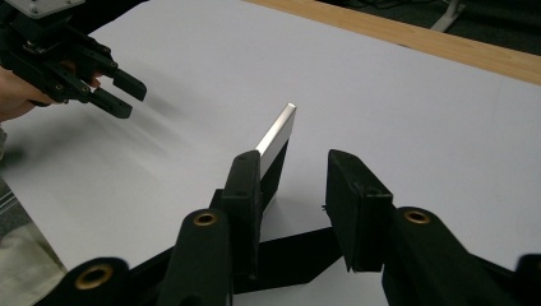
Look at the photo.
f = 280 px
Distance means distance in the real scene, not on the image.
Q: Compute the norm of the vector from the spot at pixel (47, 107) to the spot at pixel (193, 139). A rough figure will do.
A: Just about 272 millimeters.
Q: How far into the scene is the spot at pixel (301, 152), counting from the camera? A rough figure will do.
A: Maybe 335 millimeters.
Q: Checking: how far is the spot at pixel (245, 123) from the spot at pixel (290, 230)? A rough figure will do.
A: Close to 158 millimeters.
